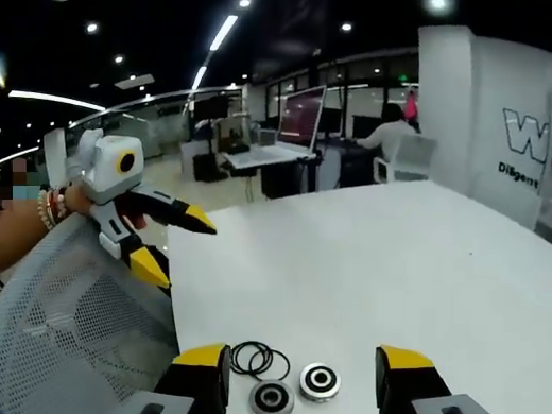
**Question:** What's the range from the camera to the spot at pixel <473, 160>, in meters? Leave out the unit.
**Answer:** 1.585

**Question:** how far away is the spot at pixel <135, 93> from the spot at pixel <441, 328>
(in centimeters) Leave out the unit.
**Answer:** 580.0

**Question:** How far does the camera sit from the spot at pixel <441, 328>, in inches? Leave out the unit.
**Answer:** 8.4

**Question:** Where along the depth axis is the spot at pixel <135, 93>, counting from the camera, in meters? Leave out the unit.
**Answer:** 3.916

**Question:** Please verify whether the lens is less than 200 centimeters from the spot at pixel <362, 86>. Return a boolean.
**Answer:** False

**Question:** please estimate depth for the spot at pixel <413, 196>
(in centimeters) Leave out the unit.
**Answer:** 73.2

